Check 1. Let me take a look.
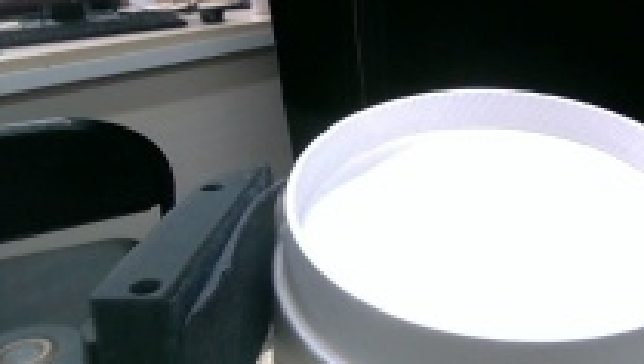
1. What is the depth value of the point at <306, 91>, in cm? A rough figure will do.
~150 cm
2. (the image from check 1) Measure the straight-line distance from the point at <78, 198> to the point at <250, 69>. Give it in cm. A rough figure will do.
~90 cm
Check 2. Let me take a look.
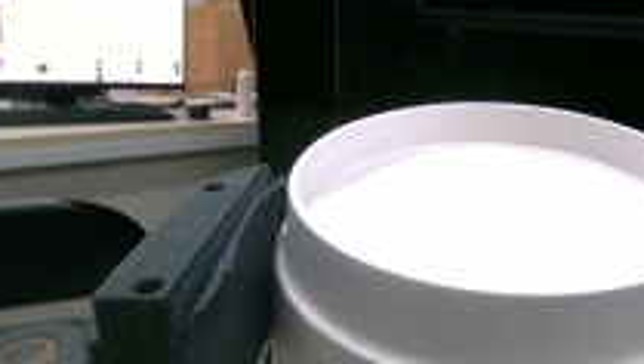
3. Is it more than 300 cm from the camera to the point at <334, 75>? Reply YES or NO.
NO
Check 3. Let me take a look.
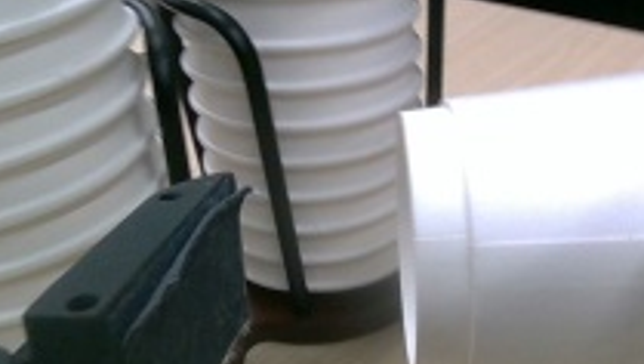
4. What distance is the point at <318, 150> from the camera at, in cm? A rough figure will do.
~23 cm
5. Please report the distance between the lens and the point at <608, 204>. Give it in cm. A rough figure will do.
~12 cm
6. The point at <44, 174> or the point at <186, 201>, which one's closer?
the point at <186, 201>
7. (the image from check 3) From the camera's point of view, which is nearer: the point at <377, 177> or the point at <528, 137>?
the point at <528, 137>
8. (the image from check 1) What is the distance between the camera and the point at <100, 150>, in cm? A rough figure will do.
~90 cm
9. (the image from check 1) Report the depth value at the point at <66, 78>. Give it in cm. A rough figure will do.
~150 cm
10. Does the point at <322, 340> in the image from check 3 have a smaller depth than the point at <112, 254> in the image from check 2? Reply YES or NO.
YES
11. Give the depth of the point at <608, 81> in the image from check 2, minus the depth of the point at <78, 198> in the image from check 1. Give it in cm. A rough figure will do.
21 cm
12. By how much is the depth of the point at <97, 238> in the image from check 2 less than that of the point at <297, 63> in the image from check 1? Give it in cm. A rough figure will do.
49 cm
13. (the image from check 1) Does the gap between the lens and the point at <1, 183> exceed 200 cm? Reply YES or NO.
NO
